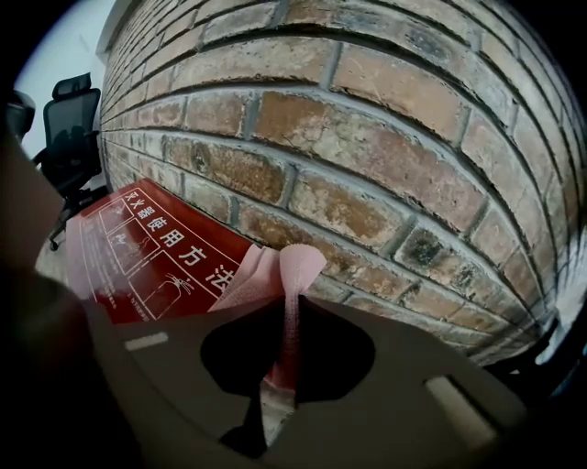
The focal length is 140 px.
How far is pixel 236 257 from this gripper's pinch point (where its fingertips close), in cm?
6.2

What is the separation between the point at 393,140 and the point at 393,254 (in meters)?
0.105

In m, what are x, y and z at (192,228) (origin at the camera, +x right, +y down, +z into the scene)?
(-0.120, -0.002, 0.142)

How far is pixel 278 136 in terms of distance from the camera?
0.363ft

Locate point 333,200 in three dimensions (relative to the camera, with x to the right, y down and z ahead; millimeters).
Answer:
(36, -27, 121)

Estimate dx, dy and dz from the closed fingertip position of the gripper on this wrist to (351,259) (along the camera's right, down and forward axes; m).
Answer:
(0.070, -0.020, 0.036)

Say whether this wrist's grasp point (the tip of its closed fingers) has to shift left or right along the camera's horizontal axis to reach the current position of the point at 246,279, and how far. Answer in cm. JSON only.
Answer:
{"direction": "left", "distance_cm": 3.7}

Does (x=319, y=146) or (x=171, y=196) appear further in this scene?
(x=171, y=196)

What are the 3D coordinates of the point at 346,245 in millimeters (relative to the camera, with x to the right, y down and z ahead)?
(55, 17, 138)

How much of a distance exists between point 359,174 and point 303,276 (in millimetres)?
94

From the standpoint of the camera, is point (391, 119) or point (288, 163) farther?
point (288, 163)

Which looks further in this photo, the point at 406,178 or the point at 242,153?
the point at 242,153

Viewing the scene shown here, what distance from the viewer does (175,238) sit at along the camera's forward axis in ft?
0.408

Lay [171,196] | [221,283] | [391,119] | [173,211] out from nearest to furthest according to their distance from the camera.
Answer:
[391,119], [221,283], [173,211], [171,196]

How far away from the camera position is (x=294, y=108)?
3.71 inches

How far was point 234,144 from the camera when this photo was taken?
0.127m

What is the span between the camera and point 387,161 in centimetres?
9.0

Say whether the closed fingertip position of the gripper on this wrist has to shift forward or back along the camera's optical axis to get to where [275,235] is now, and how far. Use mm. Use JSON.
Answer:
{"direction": "forward", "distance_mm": 58}

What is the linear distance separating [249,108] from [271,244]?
15.2 cm

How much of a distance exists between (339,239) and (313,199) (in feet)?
0.162

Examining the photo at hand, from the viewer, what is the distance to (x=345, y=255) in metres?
0.143

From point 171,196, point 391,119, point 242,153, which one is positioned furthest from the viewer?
point 171,196

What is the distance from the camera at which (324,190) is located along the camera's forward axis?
120 mm

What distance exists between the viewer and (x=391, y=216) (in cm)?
10.8

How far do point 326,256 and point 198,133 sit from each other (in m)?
0.220

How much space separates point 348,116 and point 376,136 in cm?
2.6

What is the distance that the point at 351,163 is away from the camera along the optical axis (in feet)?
0.333
